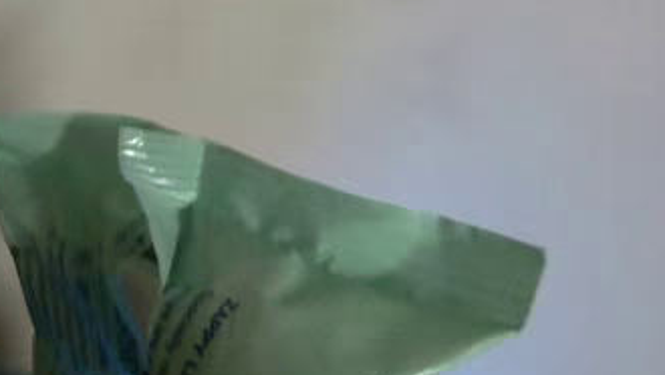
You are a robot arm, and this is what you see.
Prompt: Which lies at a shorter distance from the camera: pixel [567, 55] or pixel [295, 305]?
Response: pixel [295, 305]

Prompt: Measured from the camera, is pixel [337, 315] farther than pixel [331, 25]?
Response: No.

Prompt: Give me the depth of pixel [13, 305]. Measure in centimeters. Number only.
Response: 20.8

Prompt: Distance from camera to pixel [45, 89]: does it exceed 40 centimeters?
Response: No.

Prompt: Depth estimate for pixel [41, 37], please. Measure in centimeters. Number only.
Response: 17.8

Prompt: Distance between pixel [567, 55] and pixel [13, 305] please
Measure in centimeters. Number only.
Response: 18.5

